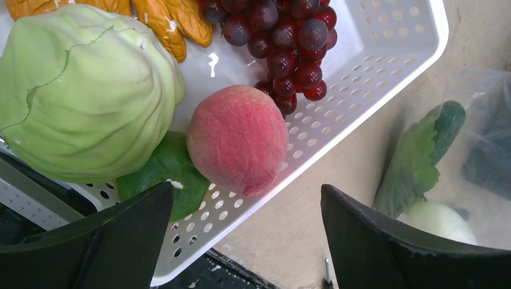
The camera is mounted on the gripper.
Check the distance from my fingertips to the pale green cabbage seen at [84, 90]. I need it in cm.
9.1
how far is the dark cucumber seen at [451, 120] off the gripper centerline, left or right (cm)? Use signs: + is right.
+19.2
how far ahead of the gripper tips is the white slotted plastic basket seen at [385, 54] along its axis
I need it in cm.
13.8
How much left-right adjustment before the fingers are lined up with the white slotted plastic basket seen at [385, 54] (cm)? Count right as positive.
+12.3
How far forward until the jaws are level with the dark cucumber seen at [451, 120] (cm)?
10.2
